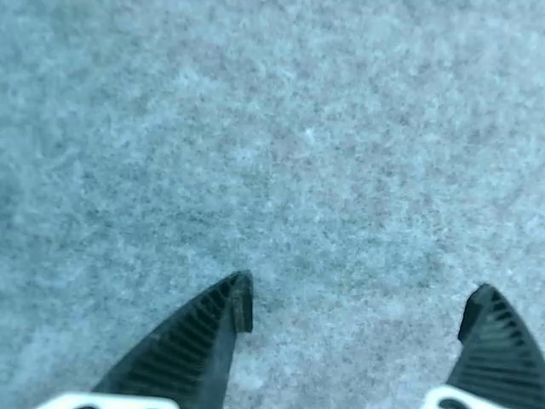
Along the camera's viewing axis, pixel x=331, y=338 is 124 millimetres out.
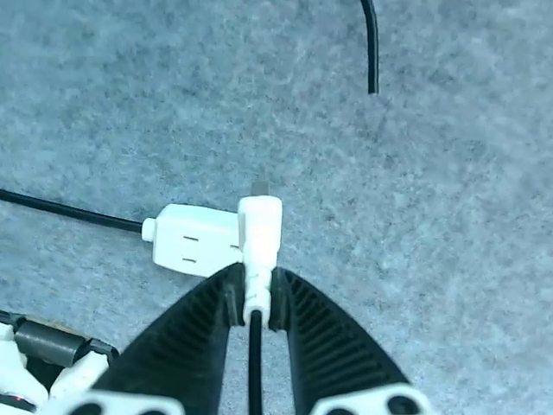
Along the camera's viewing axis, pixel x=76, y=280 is 214 millimetres out.
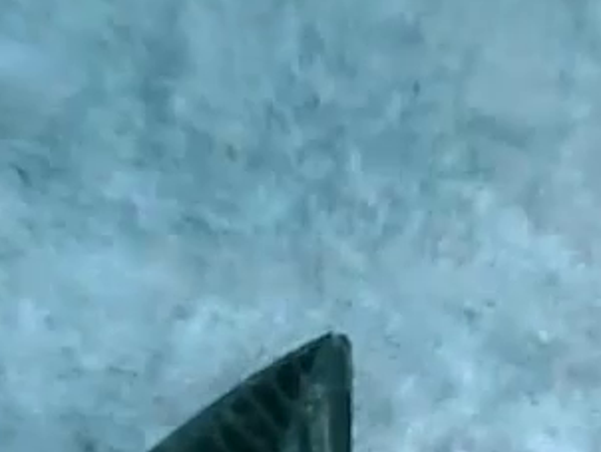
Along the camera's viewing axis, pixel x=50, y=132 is 138 millimetres out.
